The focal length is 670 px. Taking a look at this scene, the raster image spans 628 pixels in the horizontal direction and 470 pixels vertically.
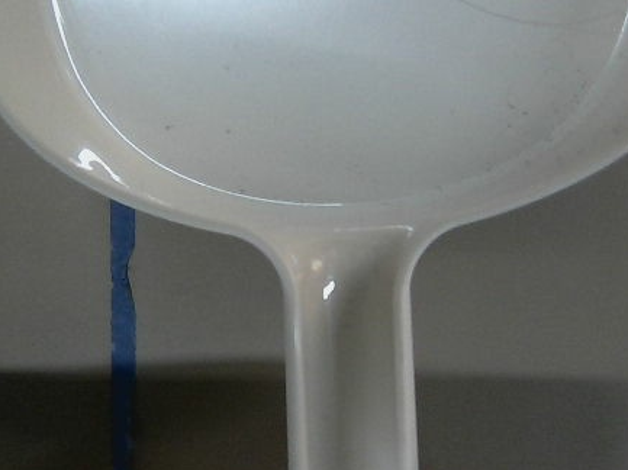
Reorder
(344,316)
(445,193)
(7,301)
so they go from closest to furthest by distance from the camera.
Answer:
(344,316)
(445,193)
(7,301)

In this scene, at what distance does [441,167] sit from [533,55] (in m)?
0.047

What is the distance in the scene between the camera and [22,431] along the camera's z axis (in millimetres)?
274

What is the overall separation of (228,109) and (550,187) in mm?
106

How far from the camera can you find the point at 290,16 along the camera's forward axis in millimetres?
228

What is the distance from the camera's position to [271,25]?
229 mm

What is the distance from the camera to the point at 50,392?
274 millimetres

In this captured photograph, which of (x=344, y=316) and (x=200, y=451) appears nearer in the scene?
(x=344, y=316)

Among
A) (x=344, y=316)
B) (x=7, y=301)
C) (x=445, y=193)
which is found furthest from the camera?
(x=7, y=301)

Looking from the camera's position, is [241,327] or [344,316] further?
[241,327]

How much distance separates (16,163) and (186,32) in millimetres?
94

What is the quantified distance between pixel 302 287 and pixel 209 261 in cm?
10.8

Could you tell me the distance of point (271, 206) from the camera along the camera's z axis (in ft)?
0.675

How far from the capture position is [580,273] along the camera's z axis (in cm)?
27.0

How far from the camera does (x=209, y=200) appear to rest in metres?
0.202

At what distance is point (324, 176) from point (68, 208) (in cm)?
11.0

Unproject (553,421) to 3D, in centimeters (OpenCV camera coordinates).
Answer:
(9.7, 7.5, 27.1)

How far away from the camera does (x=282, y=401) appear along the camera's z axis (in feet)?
0.899

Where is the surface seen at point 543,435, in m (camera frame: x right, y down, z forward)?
(0.093, 0.081, 0.271)

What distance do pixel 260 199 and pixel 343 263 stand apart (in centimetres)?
6.2

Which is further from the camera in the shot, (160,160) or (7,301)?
(7,301)

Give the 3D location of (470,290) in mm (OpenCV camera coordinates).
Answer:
(63, 22, 270)

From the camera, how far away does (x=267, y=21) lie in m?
0.229
